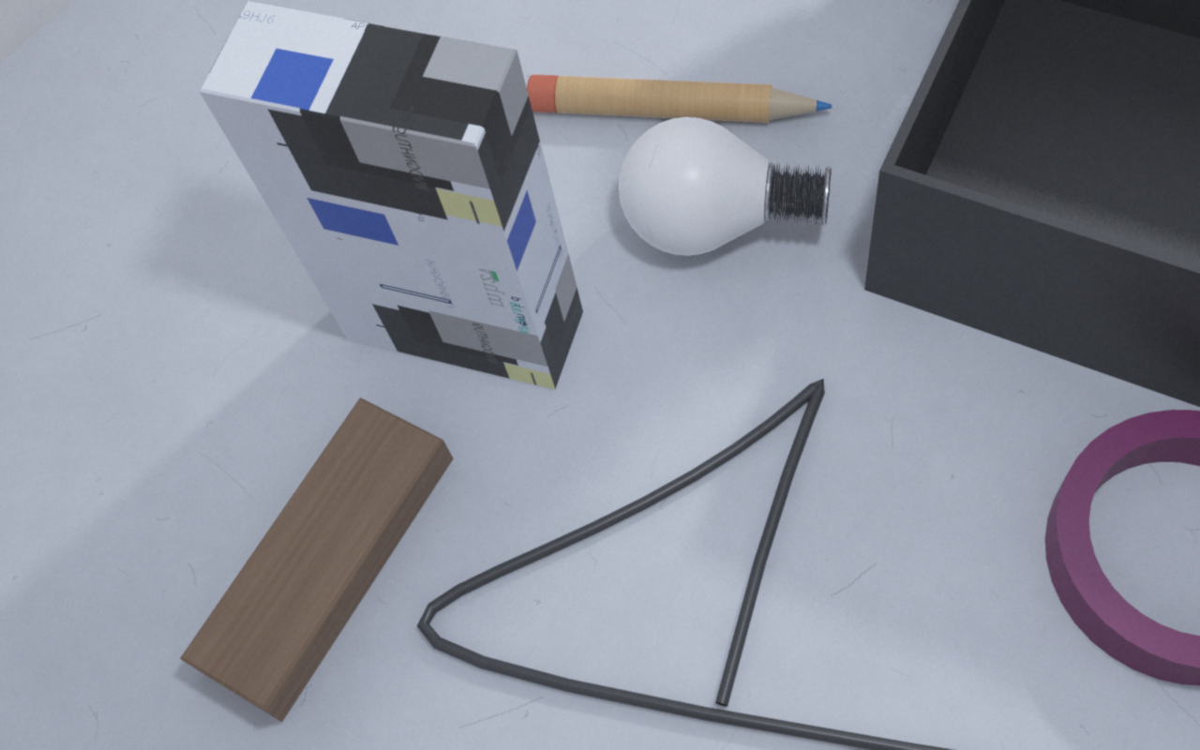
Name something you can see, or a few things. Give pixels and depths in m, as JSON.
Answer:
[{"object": "box", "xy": [405, 186], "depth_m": 0.451}]

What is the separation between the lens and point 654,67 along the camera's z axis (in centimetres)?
64.0

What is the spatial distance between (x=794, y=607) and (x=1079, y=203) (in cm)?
21.7

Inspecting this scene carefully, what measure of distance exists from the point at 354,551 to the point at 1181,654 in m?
0.304

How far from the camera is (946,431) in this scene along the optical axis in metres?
0.542

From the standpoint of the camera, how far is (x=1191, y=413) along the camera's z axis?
509mm

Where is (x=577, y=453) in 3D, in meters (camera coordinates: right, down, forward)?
(-0.009, 0.032, 0.556)

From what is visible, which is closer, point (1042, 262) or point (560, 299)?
point (1042, 262)

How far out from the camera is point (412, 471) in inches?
21.11

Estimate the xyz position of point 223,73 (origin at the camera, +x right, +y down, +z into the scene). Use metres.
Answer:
(-0.122, -0.098, 0.439)

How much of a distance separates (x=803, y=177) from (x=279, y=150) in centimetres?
22.0

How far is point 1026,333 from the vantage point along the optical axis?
0.546 meters

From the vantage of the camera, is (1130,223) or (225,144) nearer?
(1130,223)

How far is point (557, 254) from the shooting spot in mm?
526

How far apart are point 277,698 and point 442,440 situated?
0.117m

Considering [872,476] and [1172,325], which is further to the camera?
[872,476]

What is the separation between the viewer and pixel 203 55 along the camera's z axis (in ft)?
2.213

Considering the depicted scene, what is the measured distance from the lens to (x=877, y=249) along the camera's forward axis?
1.780 feet
